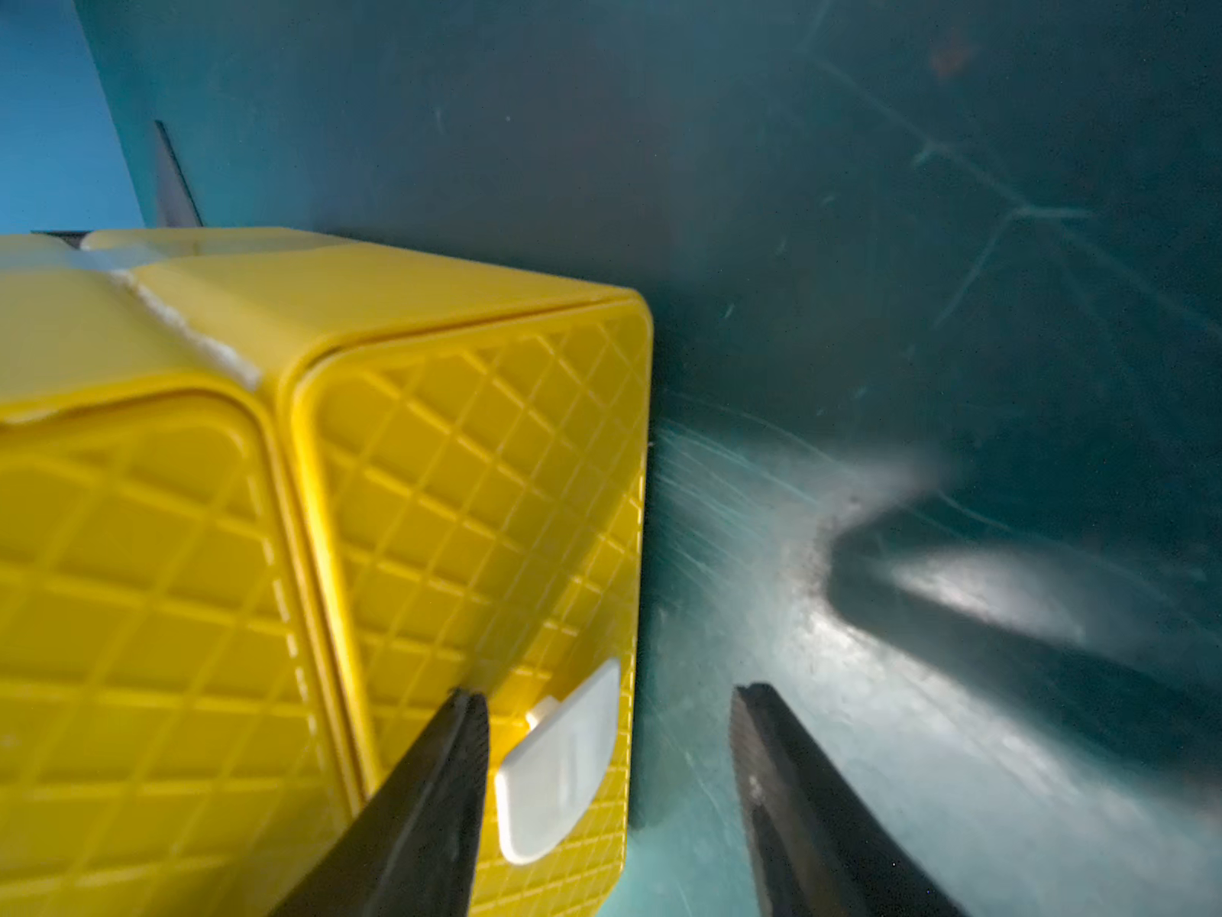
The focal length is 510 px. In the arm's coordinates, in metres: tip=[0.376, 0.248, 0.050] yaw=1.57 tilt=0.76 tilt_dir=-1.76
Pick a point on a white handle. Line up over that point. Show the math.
White handle: at (559, 766)
Going straight down, the gripper lands at: (733, 624)
Error right in the picture ≈ -0.015 m
Error up in the picture ≈ -0.017 m
Picture right, in the arm's axes = (cos(yaw), sin(yaw)) = (cos(1.57), sin(1.57)) = (0.001, 1.000)
Picture up, in the arm's axes = (-sin(yaw), cos(yaw)) = (-1.000, 0.001)
Move = error right × picture right + error up × picture up = -0.015 × (0.001, 1.000) + (-0.017) × (-1.000, 0.001) = (0.017, -0.015) m
Target = tip + move = (0.376, 0.248) + (0.017, -0.015) = (0.393, 0.233) m
Length of the move = √(0.017² + (-0.015)²) = 0.023 m
Lined up to begin with (within 0.02 m)? 0.023 ≥ 0.02, so no
